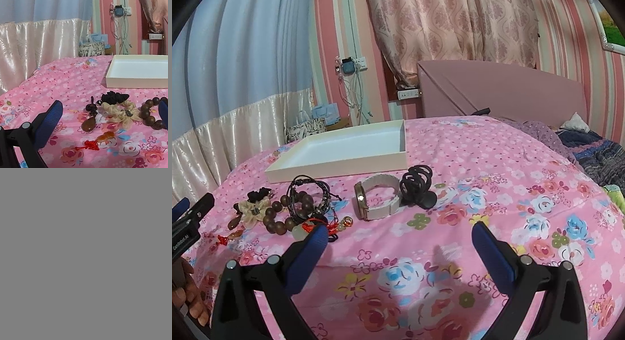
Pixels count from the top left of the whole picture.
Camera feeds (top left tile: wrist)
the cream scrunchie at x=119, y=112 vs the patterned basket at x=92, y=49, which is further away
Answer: The patterned basket
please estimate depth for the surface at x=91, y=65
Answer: 497 millimeters
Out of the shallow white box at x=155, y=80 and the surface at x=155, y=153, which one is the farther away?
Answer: The shallow white box at x=155, y=80
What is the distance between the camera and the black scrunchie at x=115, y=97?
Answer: 248 millimeters
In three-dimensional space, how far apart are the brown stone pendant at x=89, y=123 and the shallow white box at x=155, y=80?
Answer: 206 millimeters
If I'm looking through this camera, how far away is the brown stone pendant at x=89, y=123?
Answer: 216 millimeters
